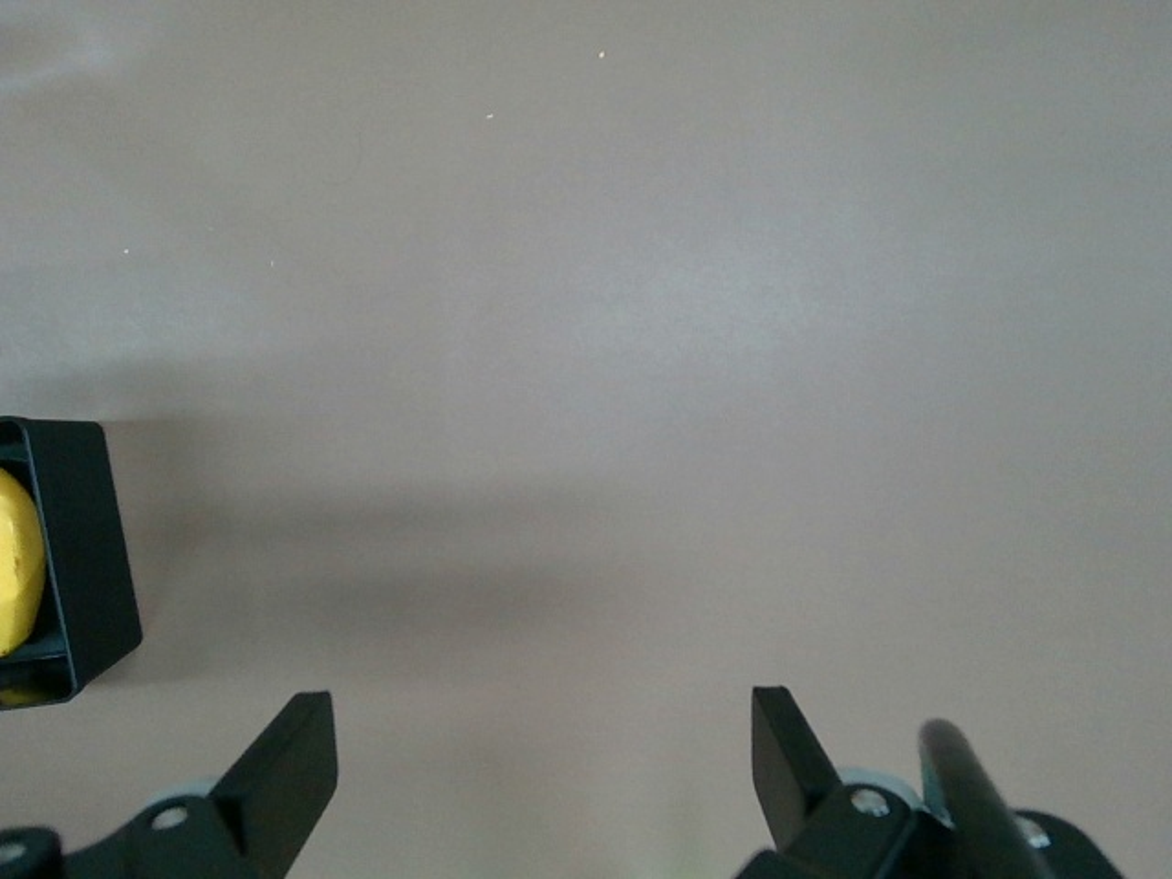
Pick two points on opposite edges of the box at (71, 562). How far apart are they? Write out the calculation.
Actual span ≈ 24.0 cm
Endpoints: (71, 422), (71, 700)
Span in the image = 700 - 422 = 278 px
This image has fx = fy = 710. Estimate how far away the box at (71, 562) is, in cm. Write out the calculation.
Distance = focal length × actual span / span in the image = 710 × 24.0 / 278 = 61.3 cm
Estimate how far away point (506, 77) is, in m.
0.633
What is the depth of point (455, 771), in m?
0.697
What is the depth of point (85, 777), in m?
0.710
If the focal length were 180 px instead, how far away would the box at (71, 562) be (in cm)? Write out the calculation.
Distance = focal length × actual span / span in the image = 180 × 24.0 / 278 = 15.5 cm
